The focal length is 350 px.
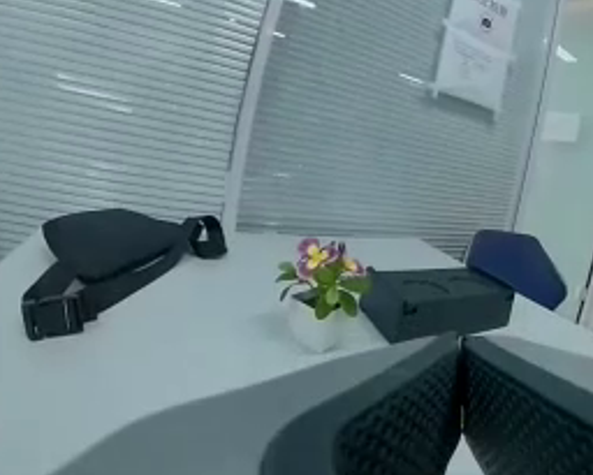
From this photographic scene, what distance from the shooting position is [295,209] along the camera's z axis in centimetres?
100.2

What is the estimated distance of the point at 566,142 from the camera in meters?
1.230

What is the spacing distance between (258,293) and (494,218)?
0.992 meters

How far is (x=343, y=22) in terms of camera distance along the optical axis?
0.852m

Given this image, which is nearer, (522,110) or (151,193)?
(151,193)

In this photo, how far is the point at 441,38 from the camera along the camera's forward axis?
917 mm

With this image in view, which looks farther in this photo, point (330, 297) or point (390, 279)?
point (390, 279)

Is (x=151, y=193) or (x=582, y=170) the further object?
(x=582, y=170)

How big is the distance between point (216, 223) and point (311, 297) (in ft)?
1.491

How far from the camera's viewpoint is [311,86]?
901mm

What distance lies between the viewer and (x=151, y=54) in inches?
31.04

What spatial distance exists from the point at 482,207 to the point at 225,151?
0.904m

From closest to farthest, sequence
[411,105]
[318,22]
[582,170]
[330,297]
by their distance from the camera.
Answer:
[330,297]
[318,22]
[411,105]
[582,170]

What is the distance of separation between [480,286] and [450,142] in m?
0.662

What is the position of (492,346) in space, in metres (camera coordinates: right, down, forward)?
(0.054, 0.035, 0.091)

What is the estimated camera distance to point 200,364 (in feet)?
1.467

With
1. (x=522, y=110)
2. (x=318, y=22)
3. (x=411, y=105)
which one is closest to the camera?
(x=318, y=22)

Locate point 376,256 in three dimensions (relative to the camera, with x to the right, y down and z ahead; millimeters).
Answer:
(201, 51, 907)

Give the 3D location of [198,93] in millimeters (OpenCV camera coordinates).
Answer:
(-251, -328, 841)

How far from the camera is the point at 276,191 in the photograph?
3.197ft

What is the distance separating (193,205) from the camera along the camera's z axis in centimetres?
92.7

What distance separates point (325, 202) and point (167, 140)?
0.438 m

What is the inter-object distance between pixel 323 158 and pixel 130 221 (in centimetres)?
49.8
